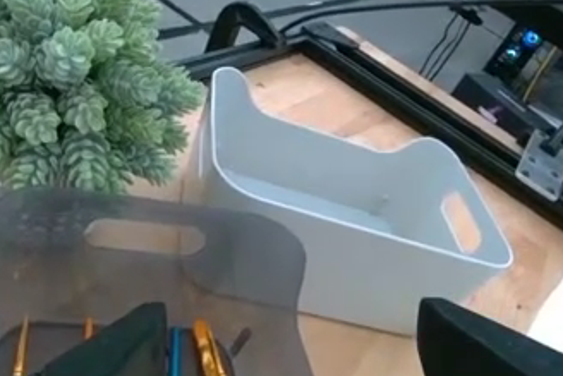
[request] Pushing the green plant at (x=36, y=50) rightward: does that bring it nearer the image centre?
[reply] yes
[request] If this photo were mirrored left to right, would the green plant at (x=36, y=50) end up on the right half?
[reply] yes
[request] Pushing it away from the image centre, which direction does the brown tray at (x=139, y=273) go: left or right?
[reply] left
